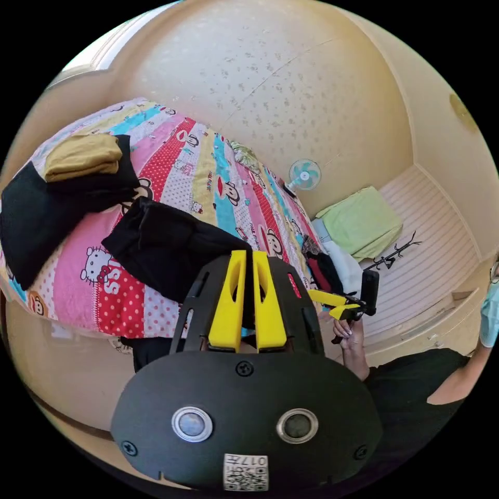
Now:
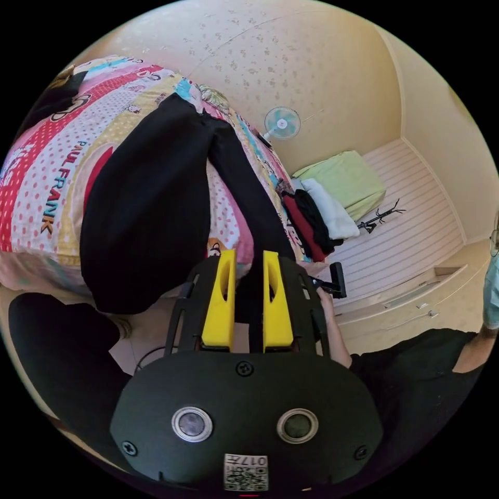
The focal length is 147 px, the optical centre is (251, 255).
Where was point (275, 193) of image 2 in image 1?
[301, 255]
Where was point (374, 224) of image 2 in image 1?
[393, 259]
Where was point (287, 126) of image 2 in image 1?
[309, 178]
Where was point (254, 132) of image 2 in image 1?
[280, 184]
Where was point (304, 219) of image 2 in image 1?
[324, 277]
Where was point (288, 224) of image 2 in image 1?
[312, 281]
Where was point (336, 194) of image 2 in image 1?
[356, 232]
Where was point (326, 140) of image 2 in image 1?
[345, 180]
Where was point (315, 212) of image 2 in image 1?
[333, 272]
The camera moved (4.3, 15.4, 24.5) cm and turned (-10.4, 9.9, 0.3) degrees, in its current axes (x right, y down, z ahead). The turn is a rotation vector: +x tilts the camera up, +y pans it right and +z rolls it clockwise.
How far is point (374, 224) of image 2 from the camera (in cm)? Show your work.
Same point in image 1: (393, 259)
Lens distortion: too large to triangulate
Depth ≈ 160.9 cm
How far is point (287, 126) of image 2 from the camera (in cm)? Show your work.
Same point in image 1: (309, 178)
Lens distortion: too large to triangulate
Depth ≈ 106.4 cm
